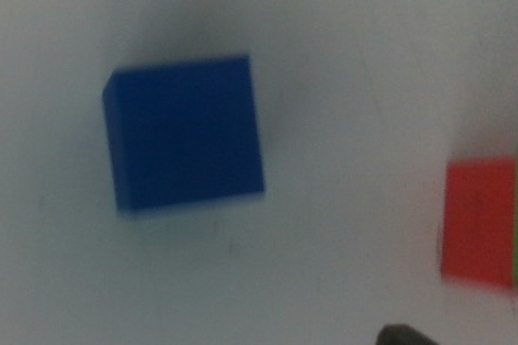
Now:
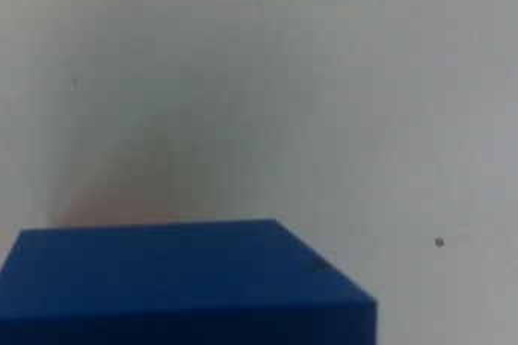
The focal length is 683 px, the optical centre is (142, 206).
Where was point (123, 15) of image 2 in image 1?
[516, 0]
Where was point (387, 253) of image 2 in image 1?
out of view
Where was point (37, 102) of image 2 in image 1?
[451, 56]
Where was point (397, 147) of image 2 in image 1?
out of view
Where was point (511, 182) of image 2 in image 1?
out of view
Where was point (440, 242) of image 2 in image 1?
out of view
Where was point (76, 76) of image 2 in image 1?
[480, 40]
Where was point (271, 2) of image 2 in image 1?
out of view
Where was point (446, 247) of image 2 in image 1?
out of view
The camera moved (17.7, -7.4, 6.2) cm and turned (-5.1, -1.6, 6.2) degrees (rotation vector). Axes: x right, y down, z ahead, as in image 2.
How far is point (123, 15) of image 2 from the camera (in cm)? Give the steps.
In image 1: (516, 0)
Lens distortion: small
Without the rotation = (516, 0) rotated by (5.1, 1.6, -6.2) degrees = (526, -115)
Shift in x = 526 - 123 = 403 px
Pixels from centre = 526 - 142 = 384 px
Depth = (focal length × move right - pixels from centre × move ahead) / shift = (683 × 17.7 - 384 × 6.2) / 403 = (12089.1 - 2380.8) / 403 = 9708.3 / 403 = 24.1 cm
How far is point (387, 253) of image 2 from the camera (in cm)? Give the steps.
In image 1: out of view, so can't triangulate
Estimated depth ≈ 26.0 cm
